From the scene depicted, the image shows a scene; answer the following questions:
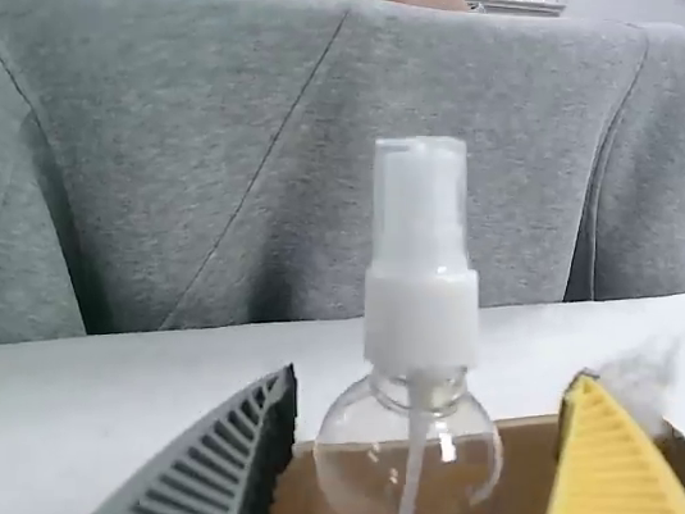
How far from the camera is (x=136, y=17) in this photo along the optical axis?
0.989ft

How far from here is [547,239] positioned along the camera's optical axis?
38.7 centimetres

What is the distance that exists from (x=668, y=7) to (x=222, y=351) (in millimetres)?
2851

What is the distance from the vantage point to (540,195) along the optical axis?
1.225 ft

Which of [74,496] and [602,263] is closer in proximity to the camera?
[74,496]

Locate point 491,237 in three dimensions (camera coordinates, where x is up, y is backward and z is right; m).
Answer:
(0.013, -0.377, 0.097)

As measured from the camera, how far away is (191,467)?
0.092 m

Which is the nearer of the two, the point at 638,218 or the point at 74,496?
the point at 74,496

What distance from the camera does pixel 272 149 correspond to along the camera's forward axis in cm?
33.9

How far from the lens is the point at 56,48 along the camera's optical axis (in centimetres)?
30.1

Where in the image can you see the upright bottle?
[406, 464]

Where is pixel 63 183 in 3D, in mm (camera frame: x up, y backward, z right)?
(41, -328, -157)

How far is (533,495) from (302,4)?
0.261 metres

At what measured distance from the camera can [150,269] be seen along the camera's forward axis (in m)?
0.359

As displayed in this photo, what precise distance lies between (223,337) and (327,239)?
0.287 feet

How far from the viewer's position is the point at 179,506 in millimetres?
84

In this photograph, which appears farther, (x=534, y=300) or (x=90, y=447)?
(x=534, y=300)

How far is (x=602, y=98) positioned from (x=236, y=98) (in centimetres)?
22.6
